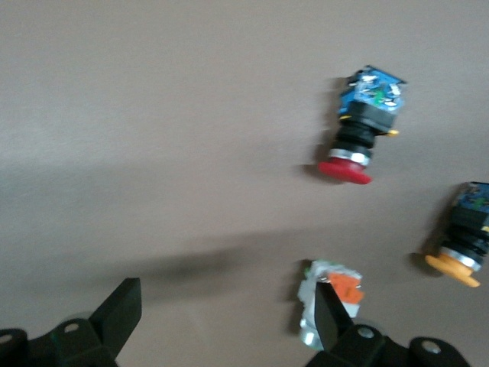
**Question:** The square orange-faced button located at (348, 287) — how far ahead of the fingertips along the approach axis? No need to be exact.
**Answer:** 5 cm

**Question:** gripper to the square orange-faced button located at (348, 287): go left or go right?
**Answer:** right

